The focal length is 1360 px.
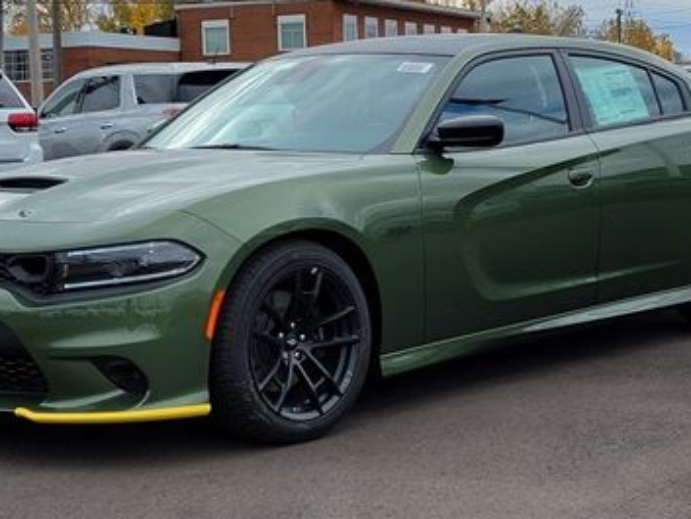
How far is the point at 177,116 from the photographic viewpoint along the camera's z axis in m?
6.73

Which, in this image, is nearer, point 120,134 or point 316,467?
point 316,467

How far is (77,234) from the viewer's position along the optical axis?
186 inches

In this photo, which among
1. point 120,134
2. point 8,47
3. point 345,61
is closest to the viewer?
point 345,61

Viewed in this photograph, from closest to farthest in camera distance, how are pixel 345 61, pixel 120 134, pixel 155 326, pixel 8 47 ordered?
pixel 155 326
pixel 345 61
pixel 120 134
pixel 8 47

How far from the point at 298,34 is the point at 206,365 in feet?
207

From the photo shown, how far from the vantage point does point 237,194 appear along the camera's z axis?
194 inches

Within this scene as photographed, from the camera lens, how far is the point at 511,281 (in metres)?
5.81

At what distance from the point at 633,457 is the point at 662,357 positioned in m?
1.86

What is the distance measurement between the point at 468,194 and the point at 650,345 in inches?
68.3

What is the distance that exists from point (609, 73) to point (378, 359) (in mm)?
2181

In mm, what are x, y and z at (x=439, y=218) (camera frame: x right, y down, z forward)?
(382, -167, 5502)

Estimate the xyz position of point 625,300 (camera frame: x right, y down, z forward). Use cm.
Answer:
(134, 20, 645)

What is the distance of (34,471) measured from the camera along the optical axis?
15.6 ft

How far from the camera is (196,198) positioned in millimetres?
4890

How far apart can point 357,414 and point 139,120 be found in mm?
12610

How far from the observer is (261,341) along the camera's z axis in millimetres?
4968

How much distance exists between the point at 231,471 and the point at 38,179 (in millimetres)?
1454

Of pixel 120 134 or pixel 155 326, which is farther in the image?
pixel 120 134

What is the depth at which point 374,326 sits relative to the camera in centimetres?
536

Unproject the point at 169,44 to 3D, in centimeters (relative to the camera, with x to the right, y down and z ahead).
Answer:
(-900, -1101, 6939)

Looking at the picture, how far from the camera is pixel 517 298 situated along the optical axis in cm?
584
